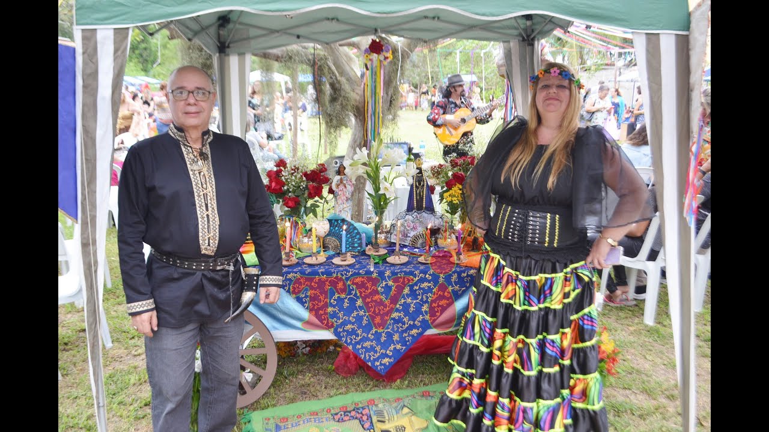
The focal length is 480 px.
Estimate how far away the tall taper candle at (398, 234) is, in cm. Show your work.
Endpoints: (399, 220), (397, 252)
Physical size ≈ 20.7 cm
Size in the image = sqrt((399 - 397)^2 + (252 - 220)^2) = 32 px
Depth = focal length * physical size / size in the image = 480 * 20.7 / 32 = 310.5 cm
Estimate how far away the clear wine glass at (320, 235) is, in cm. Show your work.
Endpoints: (317, 220), (324, 254)
Physical size ≈ 22.5 cm
Size in the image = sqrt((324 - 317)^2 + (254 - 220)^2) = 35 px
Depth = focal length * physical size / size in the image = 480 * 22.5 / 35 = 308.6 cm
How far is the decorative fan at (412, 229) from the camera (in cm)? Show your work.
Endpoints: (390, 226), (443, 226)
Physical size ≈ 36.4 cm
Size in the image = 443 - 390 = 53 px
Depth = focal length * physical size / size in the image = 480 * 36.4 / 53 = 329.7 cm
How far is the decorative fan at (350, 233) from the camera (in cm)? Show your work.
Endpoints: (323, 239), (362, 239)
Physical size ≈ 25.8 cm
Size in the image = 362 - 323 = 39 px
Depth = focal length * physical size / size in the image = 480 * 25.8 / 39 = 317.5 cm
